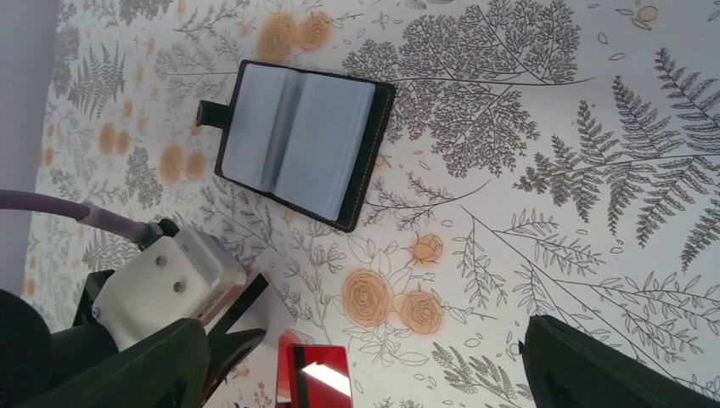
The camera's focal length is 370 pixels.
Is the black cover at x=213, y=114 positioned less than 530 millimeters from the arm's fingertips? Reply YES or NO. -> YES
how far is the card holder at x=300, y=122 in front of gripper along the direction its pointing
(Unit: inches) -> 7.9 inches.
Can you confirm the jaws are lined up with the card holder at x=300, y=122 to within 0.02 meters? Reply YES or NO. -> NO
